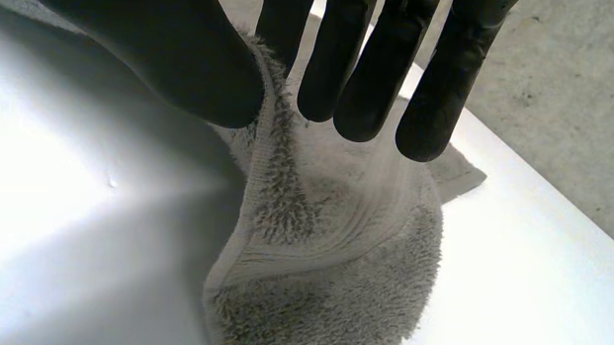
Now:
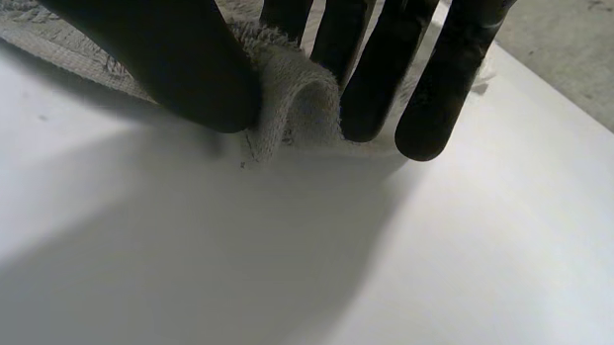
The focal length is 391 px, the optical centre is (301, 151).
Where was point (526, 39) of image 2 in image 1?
[593, 195]
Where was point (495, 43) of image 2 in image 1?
[562, 195]
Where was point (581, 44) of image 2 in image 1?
out of view
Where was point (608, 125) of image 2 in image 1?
out of view
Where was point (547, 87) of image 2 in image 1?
out of view
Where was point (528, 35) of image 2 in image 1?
[595, 192]
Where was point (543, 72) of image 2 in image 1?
[609, 229]
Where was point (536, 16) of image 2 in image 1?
[604, 177]
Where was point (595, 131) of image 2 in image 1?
out of view
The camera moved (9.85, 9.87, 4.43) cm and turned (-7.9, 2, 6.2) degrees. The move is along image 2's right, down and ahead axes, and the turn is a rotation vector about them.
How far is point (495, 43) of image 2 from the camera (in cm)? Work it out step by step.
Same point in image 1: (562, 195)
Lens distortion: small
Corrected for the turn = (562, 195) rotated by (7.9, -2, -6.2) degrees = (543, 114)
Disparity in y = 114 − 43 = 71 px
Pixels from centre = 114 − 151 = -37 px
Depth = (focal length × move down − pixels from centre × move ahead) ÷ disparity = (391 × 9.87 − (-37) × 4.43) ÷ 71 = (3859.17 − (-163.91)) ÷ 71 = 4023.08 ÷ 71 = 56.7 cm
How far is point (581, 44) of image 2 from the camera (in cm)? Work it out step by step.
Same point in image 1: out of view, so can't triangulate
Depth by eye ≈ 51.5 cm
